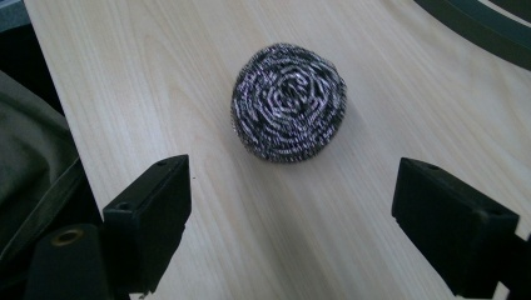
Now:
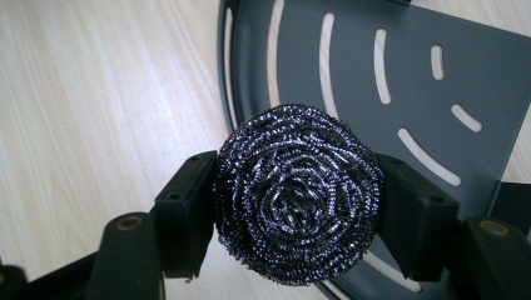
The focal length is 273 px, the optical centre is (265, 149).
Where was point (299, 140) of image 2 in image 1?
moved
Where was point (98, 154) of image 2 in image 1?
out of view
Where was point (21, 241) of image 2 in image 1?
[83, 62]
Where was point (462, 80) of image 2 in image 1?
out of view
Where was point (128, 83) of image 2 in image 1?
out of view
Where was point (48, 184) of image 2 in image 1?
out of view
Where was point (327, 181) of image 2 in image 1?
moved
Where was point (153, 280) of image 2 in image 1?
on the gripper
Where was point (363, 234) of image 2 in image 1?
on the gripper
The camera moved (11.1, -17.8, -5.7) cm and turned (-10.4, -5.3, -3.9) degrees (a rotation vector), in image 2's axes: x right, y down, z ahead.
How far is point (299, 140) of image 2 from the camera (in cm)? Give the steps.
In image 1: it moved, so can't triangulate
Estimated depth ≈ 7.7 cm
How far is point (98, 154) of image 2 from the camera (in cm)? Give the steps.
In image 1: out of view, so can't triangulate
Estimated depth ≈ 22.8 cm
